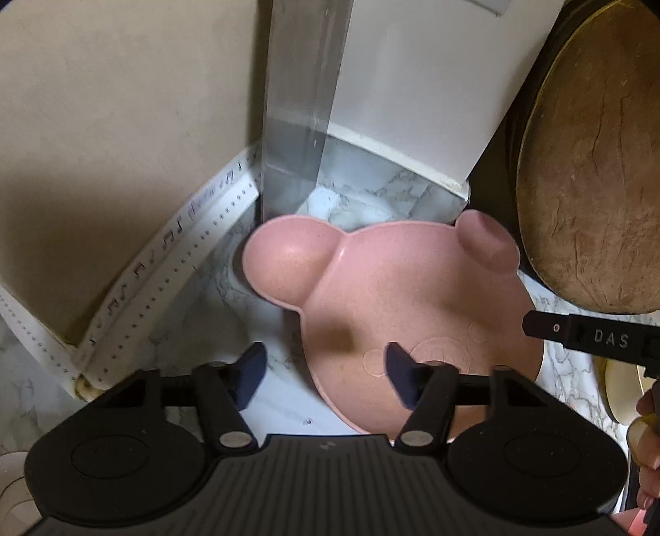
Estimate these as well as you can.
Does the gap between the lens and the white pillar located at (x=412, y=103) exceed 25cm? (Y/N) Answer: N
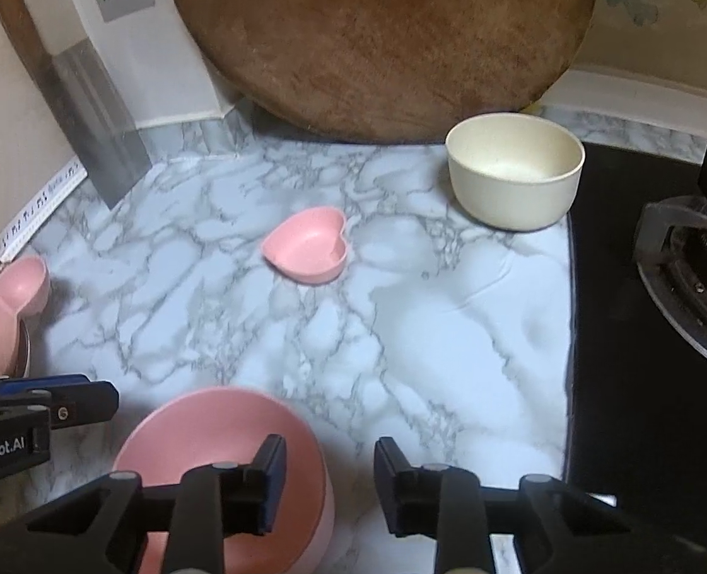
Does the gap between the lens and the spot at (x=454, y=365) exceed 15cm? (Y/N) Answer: Y
